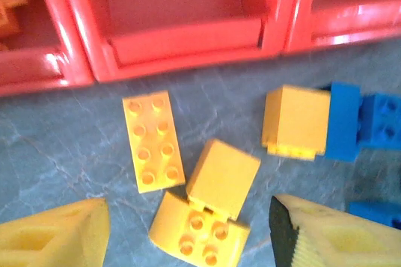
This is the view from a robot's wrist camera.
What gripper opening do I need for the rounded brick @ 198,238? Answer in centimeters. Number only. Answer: 3.3
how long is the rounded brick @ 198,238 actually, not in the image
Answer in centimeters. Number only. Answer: 6.0
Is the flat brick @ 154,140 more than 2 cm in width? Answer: Yep
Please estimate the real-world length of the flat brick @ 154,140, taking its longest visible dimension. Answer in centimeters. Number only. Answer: 6.4
